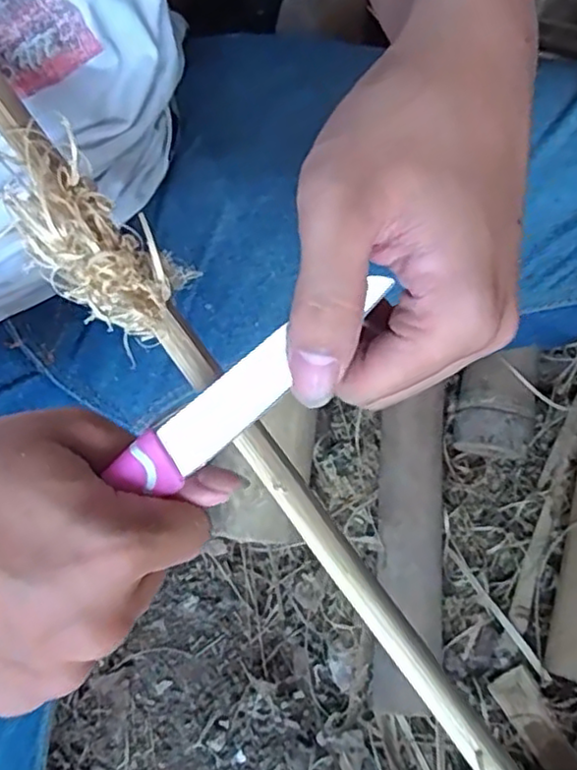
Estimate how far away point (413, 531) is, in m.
0.451
